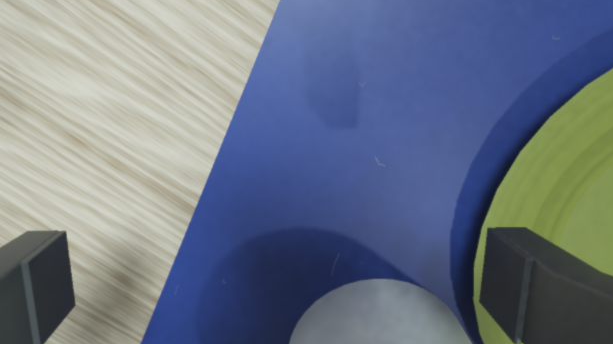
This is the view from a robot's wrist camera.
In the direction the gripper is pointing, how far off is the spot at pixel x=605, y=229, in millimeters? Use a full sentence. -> The forward offset of the spot at pixel x=605, y=229 from the gripper's fingertips along the gripper's pointing direction is 84mm.
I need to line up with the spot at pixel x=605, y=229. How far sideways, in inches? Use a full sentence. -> I need to move sideways to line up with the spot at pixel x=605, y=229, and the move is 5.6in right.
